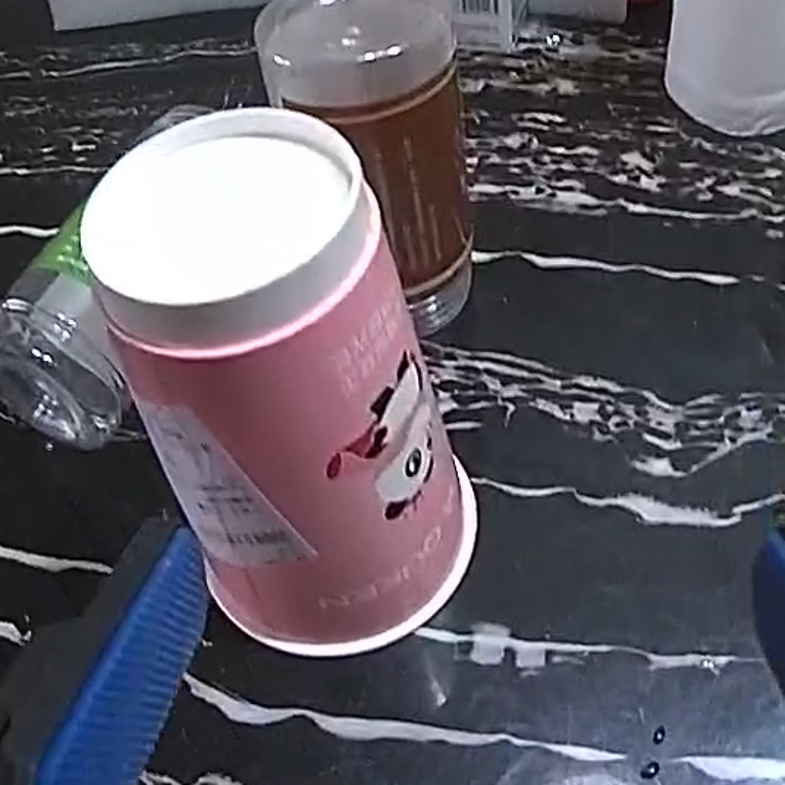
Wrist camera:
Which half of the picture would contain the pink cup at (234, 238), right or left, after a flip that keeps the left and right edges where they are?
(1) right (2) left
(2)
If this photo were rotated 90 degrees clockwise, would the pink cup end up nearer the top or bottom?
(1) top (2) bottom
(1)
